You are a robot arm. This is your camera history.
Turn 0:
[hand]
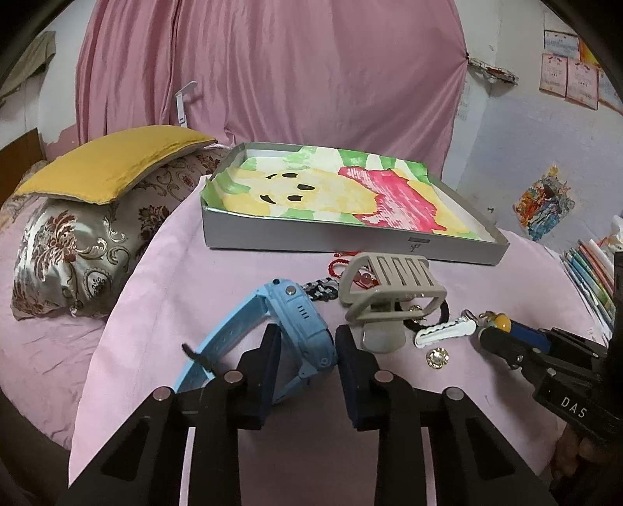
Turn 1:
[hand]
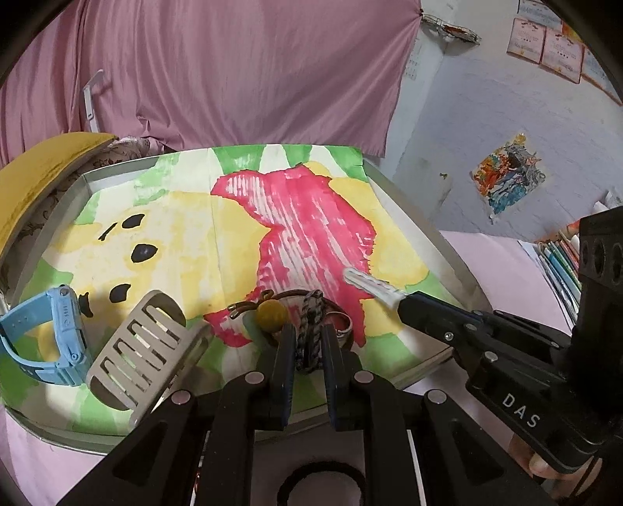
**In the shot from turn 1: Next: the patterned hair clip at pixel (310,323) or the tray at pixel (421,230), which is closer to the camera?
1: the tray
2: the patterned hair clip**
2

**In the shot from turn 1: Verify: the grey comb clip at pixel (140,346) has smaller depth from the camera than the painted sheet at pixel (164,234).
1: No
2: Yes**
2

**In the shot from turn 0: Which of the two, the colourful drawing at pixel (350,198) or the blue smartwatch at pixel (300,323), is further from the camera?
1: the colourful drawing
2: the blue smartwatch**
1

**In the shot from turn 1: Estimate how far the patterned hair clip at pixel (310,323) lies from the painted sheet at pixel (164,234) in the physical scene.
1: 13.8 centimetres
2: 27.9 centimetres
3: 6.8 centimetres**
1

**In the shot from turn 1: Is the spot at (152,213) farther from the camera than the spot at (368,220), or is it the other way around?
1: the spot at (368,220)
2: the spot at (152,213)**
1

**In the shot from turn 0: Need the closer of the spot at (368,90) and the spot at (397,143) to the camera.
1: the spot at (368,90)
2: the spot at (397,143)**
1

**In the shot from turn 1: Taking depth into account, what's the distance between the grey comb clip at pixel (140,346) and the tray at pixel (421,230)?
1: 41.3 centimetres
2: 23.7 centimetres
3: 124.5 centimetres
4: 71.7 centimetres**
2

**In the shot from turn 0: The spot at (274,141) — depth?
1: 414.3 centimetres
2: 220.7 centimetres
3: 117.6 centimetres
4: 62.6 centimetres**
3

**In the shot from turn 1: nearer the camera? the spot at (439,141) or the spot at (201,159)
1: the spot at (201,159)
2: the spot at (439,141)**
1

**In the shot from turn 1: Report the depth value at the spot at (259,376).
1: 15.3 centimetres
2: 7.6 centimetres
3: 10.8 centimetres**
2

